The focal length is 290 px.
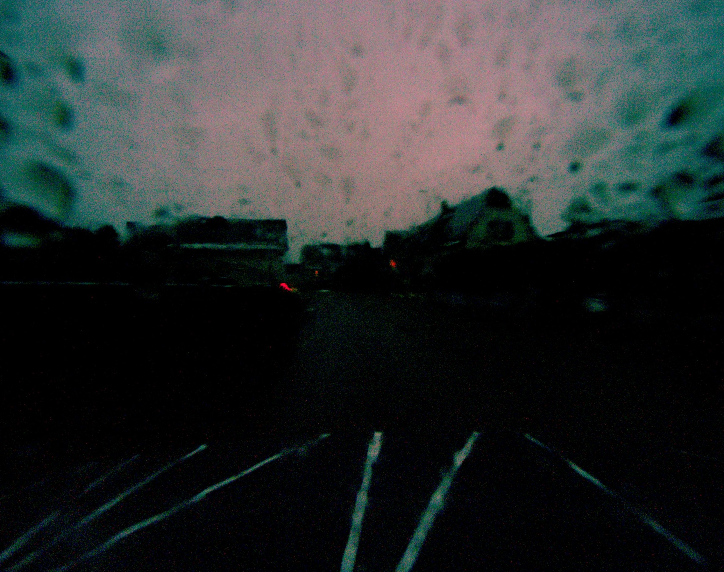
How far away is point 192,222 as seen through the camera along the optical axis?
116ft

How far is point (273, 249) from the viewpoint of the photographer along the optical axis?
1270 inches

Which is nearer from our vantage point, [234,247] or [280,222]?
[234,247]

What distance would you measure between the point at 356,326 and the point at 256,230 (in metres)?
27.1

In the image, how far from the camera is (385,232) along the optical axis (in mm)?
63659

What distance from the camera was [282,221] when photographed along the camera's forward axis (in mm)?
37610

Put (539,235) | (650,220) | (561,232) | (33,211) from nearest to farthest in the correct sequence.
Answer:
(33,211) < (539,235) < (650,220) < (561,232)

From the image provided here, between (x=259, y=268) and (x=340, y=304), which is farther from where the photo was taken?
(x=259, y=268)

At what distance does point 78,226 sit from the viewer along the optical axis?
21.2 m

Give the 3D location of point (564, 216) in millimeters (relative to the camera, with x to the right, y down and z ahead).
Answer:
(18272, -6208, 25092)

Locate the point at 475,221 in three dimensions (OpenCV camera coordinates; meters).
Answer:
(8.40, -4.74, 21.07)

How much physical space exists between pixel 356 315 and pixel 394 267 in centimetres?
2484

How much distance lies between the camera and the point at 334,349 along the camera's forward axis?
25.7ft

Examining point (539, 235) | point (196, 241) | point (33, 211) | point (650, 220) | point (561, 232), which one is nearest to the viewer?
point (33, 211)

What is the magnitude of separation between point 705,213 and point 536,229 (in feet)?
56.6

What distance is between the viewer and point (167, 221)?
33.5 meters

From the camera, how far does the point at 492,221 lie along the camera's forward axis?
21.1 m

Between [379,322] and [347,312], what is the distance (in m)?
5.62

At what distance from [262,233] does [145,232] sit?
22.5 meters

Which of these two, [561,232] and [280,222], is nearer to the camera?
[280,222]

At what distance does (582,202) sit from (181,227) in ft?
131

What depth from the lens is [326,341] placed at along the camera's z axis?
8.95m

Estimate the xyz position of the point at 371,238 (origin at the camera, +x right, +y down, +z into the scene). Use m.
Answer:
(1.62, -7.90, 48.87)
